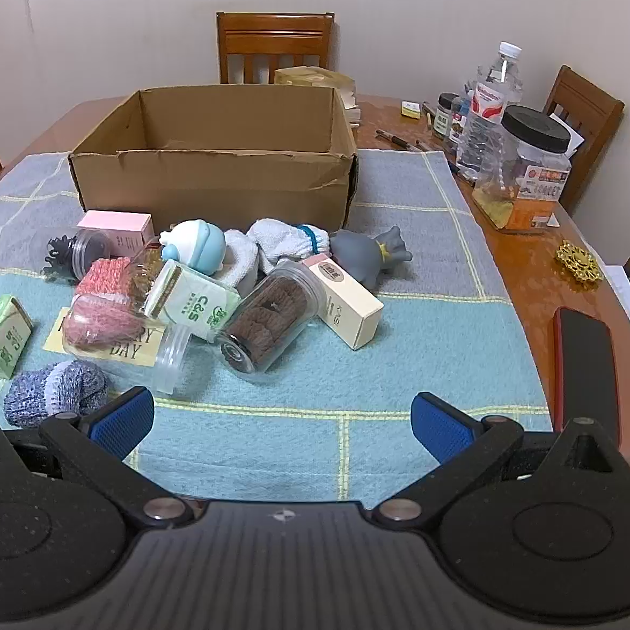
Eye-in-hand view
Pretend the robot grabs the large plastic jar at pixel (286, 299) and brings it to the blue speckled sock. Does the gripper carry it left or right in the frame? Left.
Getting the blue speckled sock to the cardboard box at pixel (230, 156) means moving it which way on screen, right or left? Right.
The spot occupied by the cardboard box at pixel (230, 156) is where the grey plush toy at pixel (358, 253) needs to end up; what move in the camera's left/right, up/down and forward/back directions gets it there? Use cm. 11.5cm to the left, 9.0cm up, 0.6cm back.
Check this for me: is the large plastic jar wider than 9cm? No.
